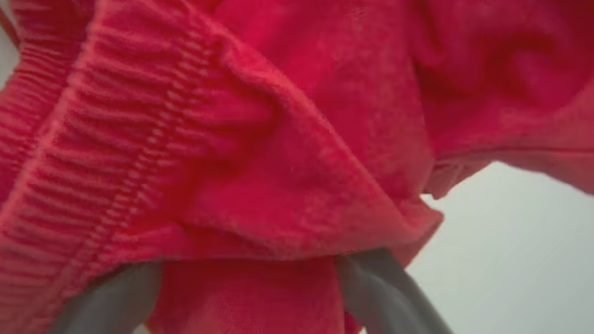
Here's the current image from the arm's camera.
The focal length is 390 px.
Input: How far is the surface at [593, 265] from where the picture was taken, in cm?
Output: It's 50.5 cm away.
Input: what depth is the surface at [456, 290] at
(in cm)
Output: 62.7 cm, roughly.
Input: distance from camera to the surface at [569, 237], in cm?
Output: Estimated at 51.6 cm.
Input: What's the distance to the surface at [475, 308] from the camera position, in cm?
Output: Close to 61.2 cm.
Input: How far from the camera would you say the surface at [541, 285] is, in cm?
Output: Maybe 54.7 cm.
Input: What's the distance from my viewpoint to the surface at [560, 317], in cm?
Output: Roughly 53.8 cm from the viewpoint.
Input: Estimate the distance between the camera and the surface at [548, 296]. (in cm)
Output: That's 54.3 cm.
